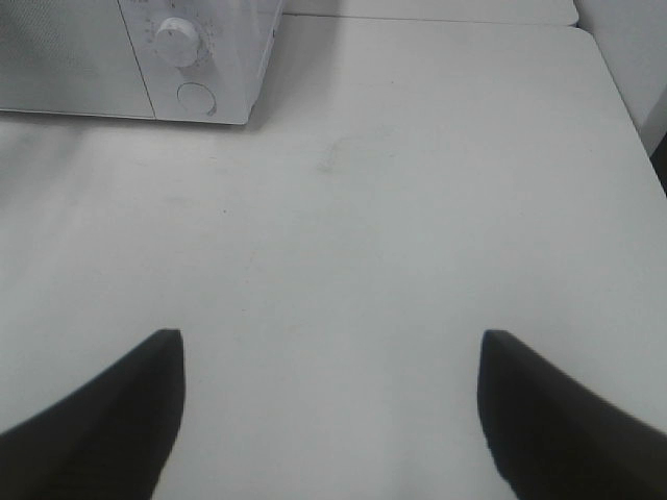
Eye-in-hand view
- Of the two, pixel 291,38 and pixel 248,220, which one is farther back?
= pixel 291,38
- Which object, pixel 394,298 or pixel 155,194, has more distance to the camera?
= pixel 155,194
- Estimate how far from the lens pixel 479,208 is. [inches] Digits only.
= 18.5
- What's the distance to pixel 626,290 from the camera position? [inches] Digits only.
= 16.4
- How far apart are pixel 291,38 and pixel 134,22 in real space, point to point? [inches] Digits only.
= 9.5
